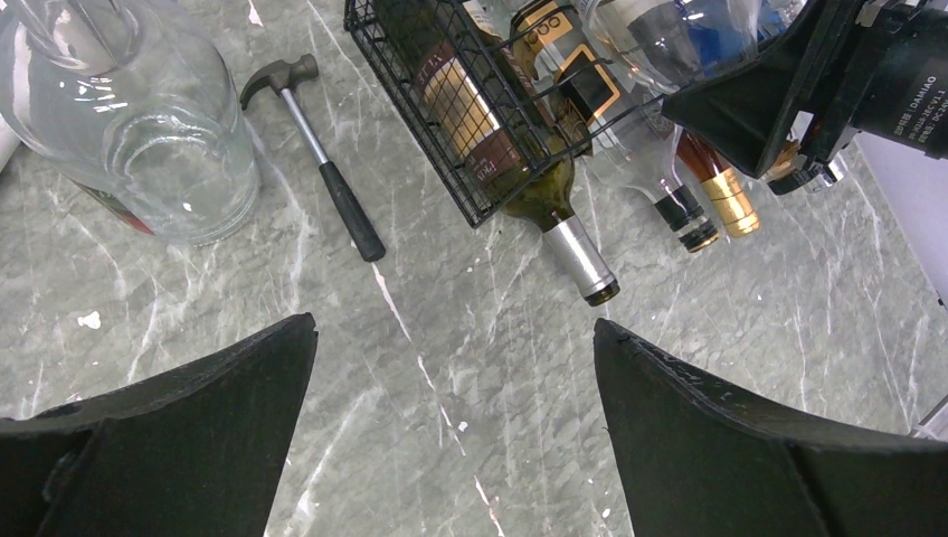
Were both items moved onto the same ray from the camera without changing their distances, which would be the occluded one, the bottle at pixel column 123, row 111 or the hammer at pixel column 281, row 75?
The hammer.
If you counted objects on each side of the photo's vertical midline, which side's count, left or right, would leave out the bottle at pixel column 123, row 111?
Right.
